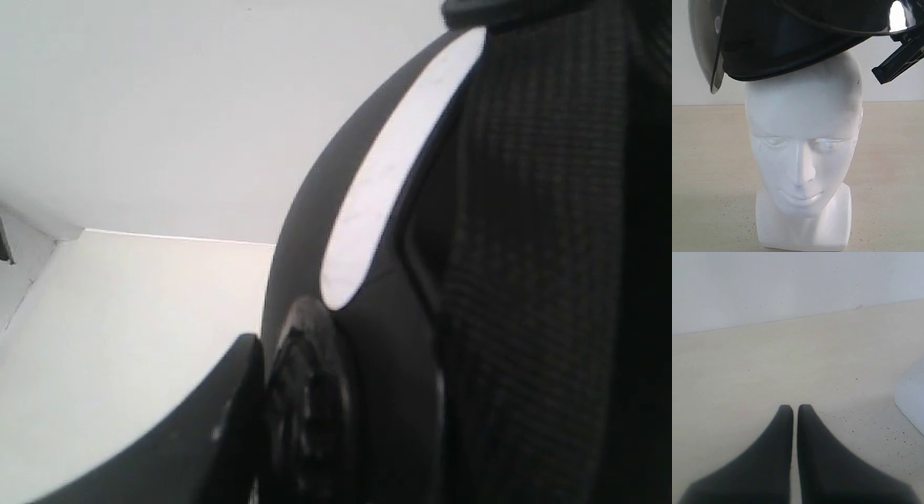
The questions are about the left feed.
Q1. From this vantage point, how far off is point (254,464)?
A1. About 9.7 cm

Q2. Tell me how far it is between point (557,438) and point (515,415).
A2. About 0.5 cm

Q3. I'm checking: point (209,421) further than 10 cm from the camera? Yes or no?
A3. No

